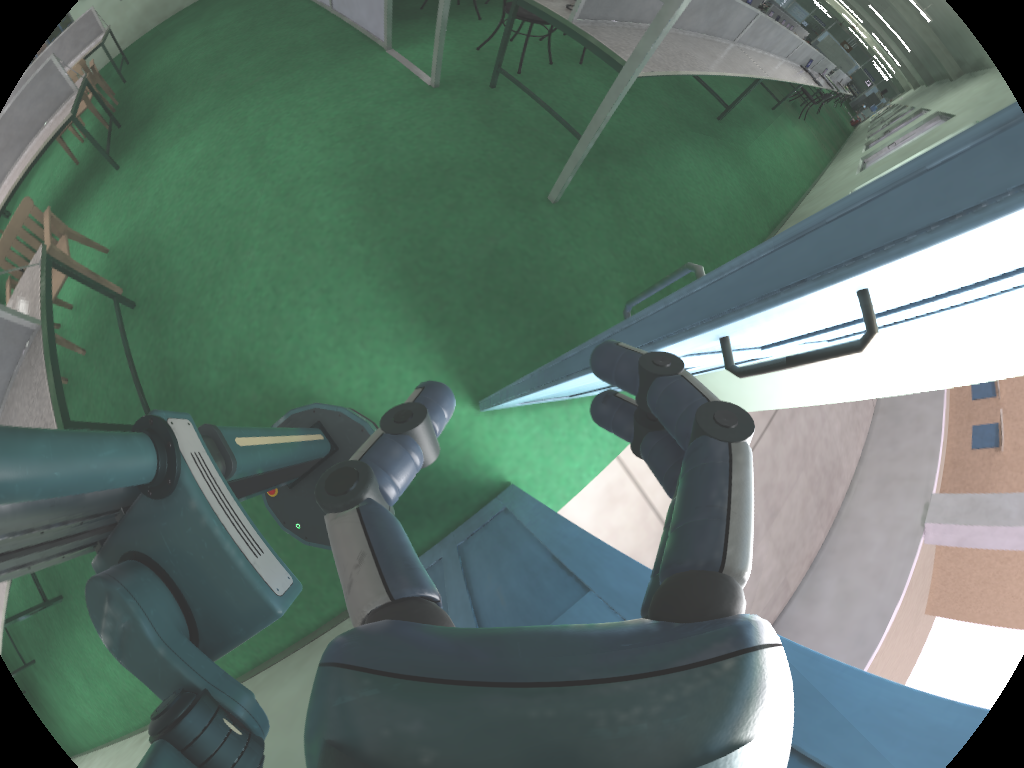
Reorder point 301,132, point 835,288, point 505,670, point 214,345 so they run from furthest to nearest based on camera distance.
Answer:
point 301,132, point 214,345, point 835,288, point 505,670

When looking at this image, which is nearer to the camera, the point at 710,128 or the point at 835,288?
the point at 835,288

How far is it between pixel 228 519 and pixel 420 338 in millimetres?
1216

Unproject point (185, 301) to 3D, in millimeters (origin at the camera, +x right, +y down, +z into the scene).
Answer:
(-1633, -413, 1168)

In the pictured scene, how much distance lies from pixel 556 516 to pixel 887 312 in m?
0.852

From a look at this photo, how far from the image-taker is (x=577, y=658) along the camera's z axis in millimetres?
31

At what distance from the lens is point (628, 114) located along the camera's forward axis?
1.947 meters

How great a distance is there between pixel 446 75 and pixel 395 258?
1504 millimetres

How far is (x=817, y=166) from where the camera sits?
2.891m

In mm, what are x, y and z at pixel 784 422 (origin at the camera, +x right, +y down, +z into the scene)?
(1887, 267, 1895)

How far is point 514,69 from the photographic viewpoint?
1783 millimetres

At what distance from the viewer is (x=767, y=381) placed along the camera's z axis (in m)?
0.898

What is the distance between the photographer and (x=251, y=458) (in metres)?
0.514

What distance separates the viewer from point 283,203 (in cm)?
134.1

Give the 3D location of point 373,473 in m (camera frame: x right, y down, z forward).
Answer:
(-0.035, 0.023, 0.082)

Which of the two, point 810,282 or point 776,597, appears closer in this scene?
point 810,282

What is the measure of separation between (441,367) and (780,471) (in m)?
2.267

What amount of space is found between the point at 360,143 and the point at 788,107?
653.2 cm

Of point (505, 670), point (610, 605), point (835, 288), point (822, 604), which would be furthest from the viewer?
point (822, 604)

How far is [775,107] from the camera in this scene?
2.766 metres

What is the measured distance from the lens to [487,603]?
697mm

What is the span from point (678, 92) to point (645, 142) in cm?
124.4

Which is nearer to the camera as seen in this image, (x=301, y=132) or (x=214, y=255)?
(x=214, y=255)
